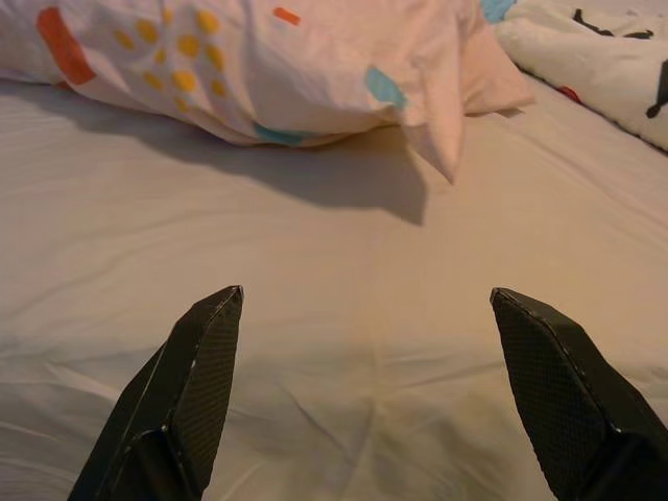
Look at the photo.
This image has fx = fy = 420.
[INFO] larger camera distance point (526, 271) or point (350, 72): point (526, 271)
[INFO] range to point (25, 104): 398 millimeters
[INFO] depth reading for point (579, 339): 83 millimeters
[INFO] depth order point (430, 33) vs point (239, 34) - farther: point (430, 33)
